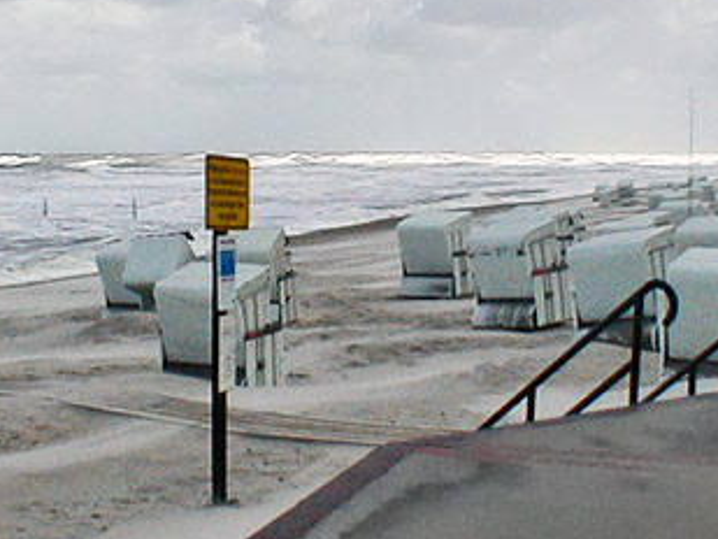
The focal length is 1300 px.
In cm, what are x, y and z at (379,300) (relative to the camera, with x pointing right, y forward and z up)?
(38, 2395, -57)

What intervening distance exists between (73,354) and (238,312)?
15.8 ft

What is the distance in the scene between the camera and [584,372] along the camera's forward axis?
50.3 ft

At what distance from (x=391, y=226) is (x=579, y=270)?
115ft

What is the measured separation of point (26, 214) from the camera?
60.9m

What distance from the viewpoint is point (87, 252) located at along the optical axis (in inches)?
1604

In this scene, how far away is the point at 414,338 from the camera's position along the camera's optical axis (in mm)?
18587

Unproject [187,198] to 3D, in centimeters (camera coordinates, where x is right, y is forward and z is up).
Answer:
(-1047, 7847, 431)

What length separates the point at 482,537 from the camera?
17.5 ft

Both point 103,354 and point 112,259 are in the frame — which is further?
point 112,259

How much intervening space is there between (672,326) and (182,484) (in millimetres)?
5146

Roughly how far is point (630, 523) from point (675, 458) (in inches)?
49.8

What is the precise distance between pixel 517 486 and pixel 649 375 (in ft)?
28.4

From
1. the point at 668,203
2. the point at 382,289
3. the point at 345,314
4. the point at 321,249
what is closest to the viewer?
the point at 345,314

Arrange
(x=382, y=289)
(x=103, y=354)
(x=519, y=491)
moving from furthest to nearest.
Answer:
(x=382, y=289) > (x=103, y=354) > (x=519, y=491)

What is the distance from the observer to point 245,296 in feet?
47.4

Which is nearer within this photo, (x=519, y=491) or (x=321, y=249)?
(x=519, y=491)

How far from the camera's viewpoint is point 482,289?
19.6 m

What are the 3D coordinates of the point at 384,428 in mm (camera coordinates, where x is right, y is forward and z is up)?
(237, 12440, -1508)

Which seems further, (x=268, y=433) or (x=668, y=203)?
(x=668, y=203)

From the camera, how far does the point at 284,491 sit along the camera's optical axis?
390 inches

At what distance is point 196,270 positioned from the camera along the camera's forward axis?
600 inches

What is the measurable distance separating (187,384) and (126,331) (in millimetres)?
5405
